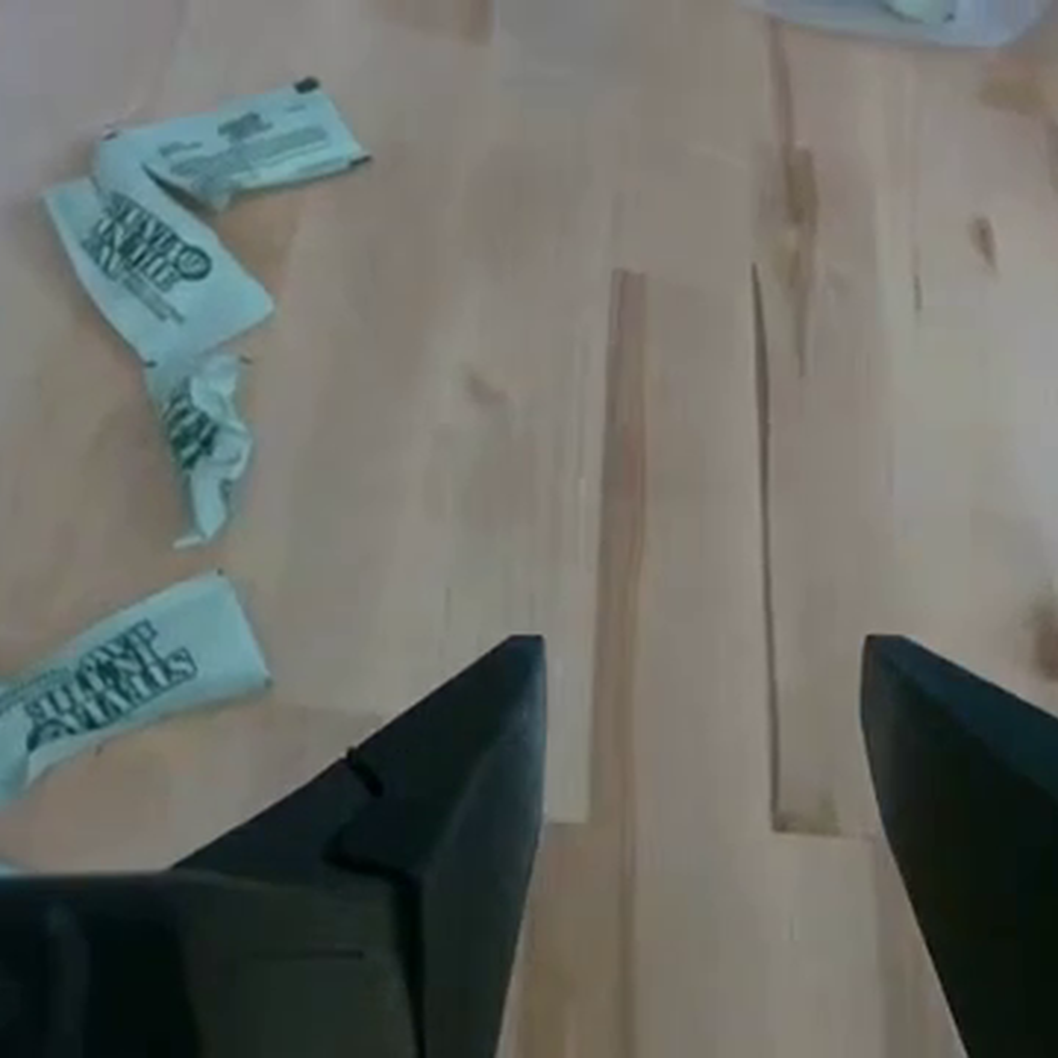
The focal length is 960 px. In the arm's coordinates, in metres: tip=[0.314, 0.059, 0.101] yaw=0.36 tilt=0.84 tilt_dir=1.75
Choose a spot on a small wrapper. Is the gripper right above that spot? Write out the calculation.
Small wrapper: pixel (271, 142)
Where the gripper would land: (583, 833)
Gap right in the picture ≈ -0.092 m
Gap up in the picture ≈ 0.179 m
Picture right, in the arm's axes = (cos(yaw), sin(yaw)) = (cos(0.36), sin(0.36)) = (0.936, 0.352)
Picture up, in the arm's axes = (-sin(yaw), cos(yaw)) = (-0.352, 0.936)
Move = gap right * picture right + gap up * picture up = -0.092 * (0.936, 0.352) + 0.179 * (-0.352, 0.936) = (-0.149, 0.135) m
Target = tip + move = (0.314, 0.059) + (-0.149, 0.135) = (0.165, 0.194) m
Length of the move = sqrt((-0.149)^2 + 0.135^2) = 0.201 m
Lined up (within 0.02 m)? 0.201 >= 0.02, so no
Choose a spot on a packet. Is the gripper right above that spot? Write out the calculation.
Packet: pixel (166, 659)
Where the gripper would land: (583, 833)
Gap right in the picture ≈ -0.090 m
Gap up in the picture ≈ 0.031 m
Picture right, in the arm's axes = (cos(yaw), sin(yaw)) = (cos(0.36), sin(0.36)) = (0.936, 0.352)
Picture up, in the arm's axes = (-sin(yaw), cos(yaw)) = (-0.352, 0.936)
Move = gap right * picture right + gap up * picture up = -0.090 * (0.936, 0.352) + 0.031 * (-0.352, 0.936) = (-0.095, -0.003) m
Target = tip + move = (0.314, 0.059) + (-0.095, -0.003) = (0.219, 0.056) m
Length of the move = sqrt((-0.095)^2 + (-0.003)^2) = 0.095 m
Lined up (within 0.02 m)? 0.095 >= 0.02, so no
